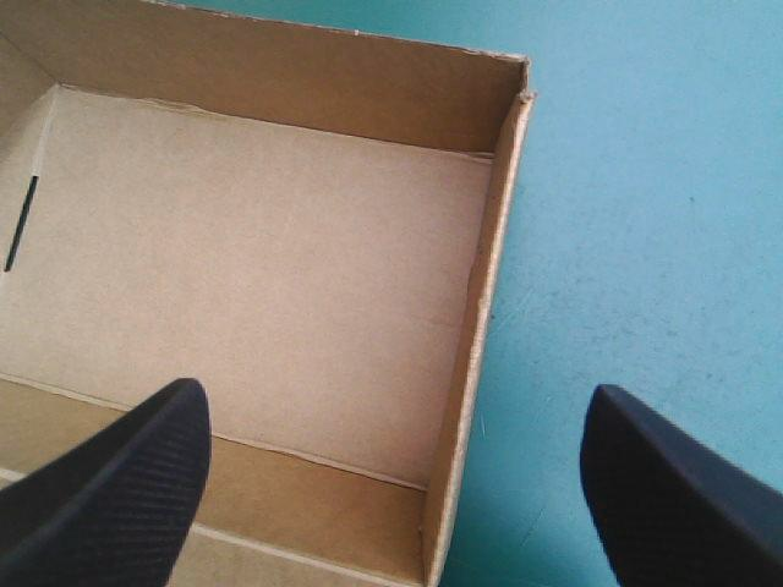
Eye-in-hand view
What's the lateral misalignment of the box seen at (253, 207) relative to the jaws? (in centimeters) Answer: Left 7.8 cm.
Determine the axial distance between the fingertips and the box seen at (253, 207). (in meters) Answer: Roughly 0.223 m.
